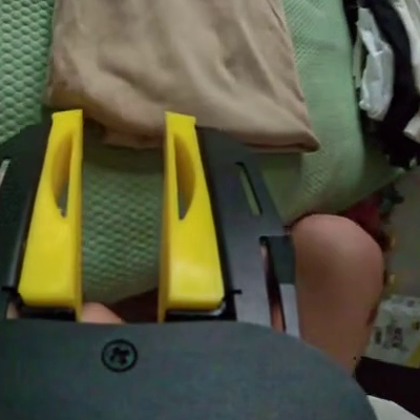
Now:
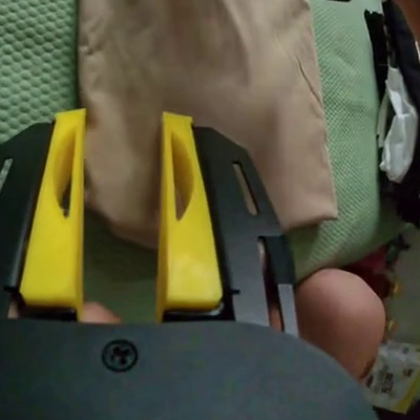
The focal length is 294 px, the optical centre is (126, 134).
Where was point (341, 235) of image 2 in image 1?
[325, 174]
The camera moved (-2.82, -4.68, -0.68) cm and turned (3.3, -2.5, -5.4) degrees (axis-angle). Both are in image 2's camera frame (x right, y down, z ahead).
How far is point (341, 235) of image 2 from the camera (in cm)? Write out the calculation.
In image 1: (325, 174)
Lens distortion: too large to triangulate
Estimated depth ≈ 37.2 cm
